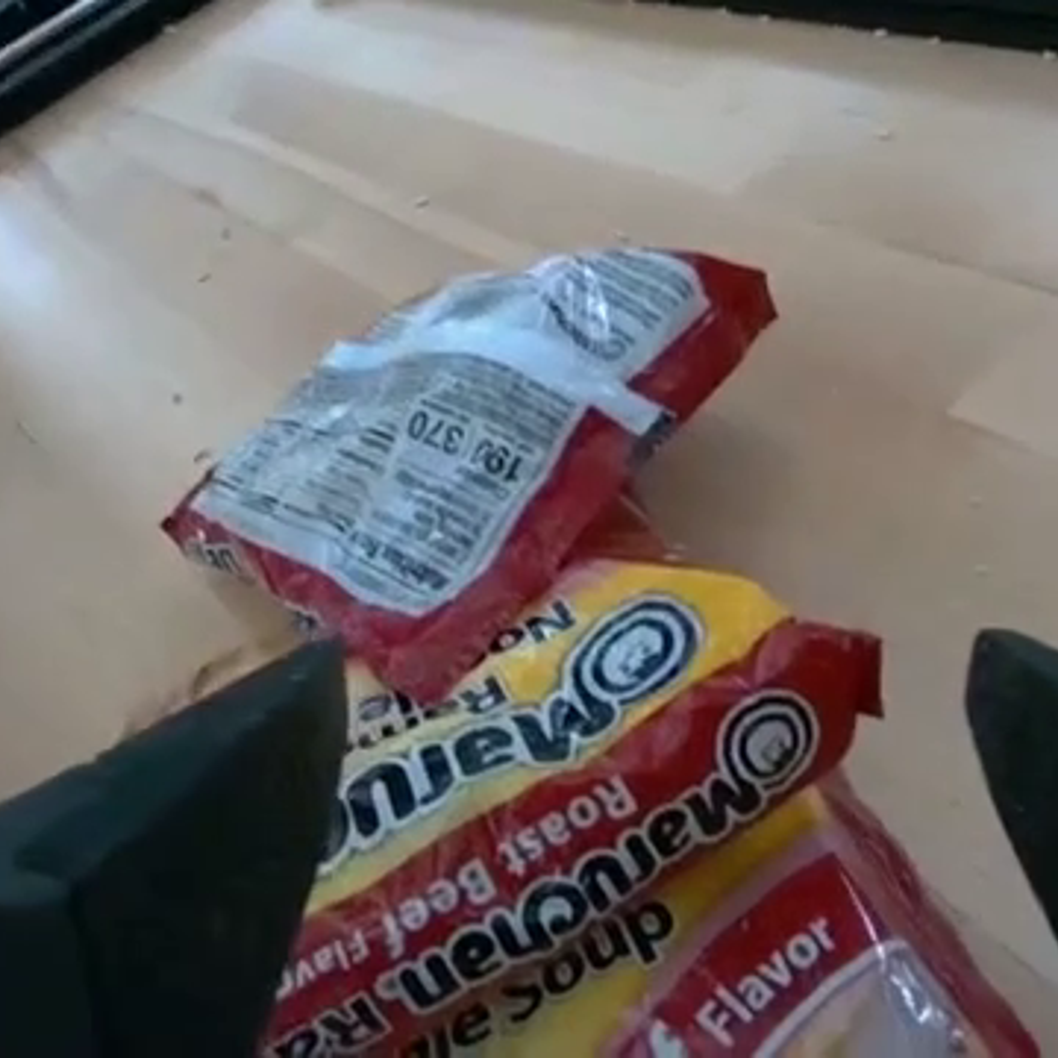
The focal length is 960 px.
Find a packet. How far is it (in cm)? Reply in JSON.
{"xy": [404, 501], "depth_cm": 18.1}
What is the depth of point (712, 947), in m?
0.135
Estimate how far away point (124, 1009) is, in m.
0.064
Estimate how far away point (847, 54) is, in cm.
34.4
